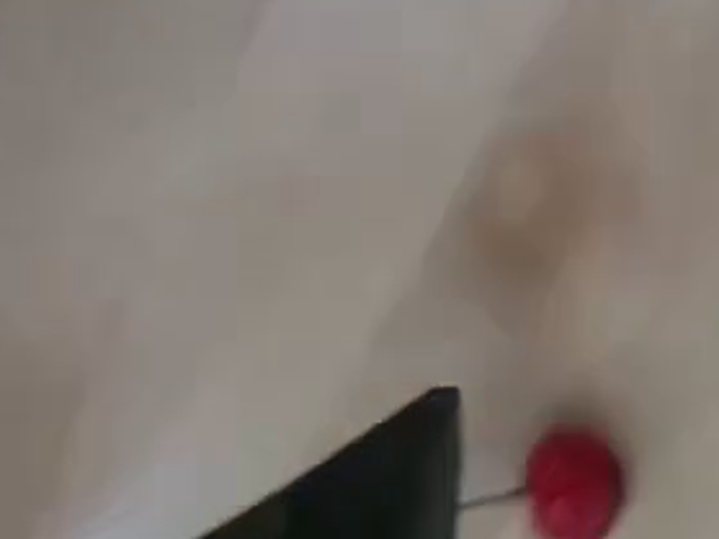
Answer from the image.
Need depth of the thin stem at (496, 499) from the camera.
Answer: 0.205 metres
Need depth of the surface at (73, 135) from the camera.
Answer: 0.197 metres
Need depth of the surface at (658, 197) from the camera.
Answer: 0.179 metres
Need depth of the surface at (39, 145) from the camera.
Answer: 0.199 metres
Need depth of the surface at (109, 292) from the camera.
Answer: 0.206 metres
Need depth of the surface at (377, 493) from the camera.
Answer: 0.076 metres
